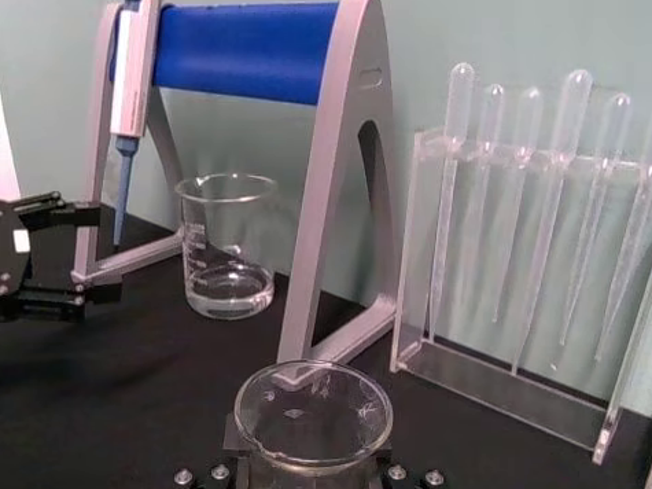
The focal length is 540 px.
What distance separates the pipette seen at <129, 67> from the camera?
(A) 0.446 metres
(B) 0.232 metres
(A) 0.446 metres
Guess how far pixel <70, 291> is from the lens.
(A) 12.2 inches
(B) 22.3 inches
(A) 12.2 inches
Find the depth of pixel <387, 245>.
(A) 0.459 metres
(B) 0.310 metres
(A) 0.459 metres
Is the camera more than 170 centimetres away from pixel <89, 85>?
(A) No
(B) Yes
(A) No
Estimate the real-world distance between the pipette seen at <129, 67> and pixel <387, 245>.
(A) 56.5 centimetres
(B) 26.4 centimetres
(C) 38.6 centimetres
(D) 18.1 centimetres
(B) 26.4 centimetres
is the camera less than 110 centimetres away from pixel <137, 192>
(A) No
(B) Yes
(B) Yes
